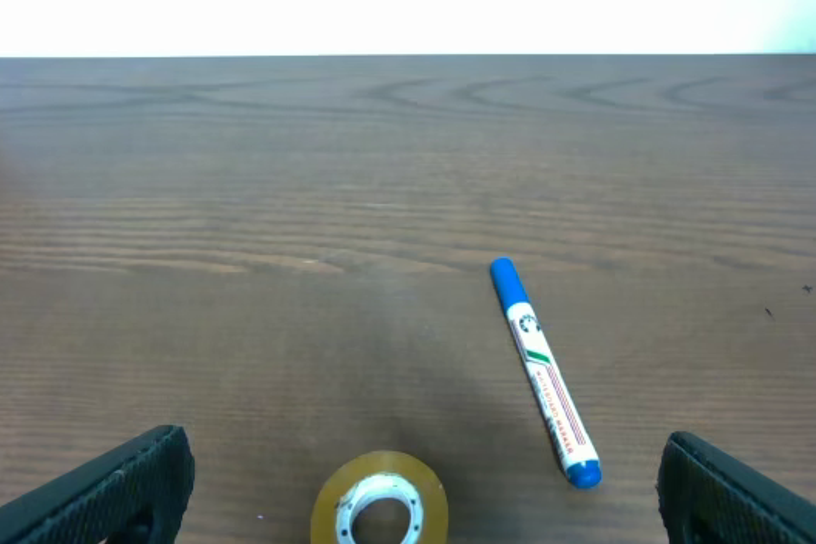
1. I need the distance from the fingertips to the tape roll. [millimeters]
131 millimeters
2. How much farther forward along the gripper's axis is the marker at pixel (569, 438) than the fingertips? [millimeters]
104 millimeters
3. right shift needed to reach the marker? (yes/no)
Yes
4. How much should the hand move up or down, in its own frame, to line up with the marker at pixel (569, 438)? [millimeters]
94 millimeters down
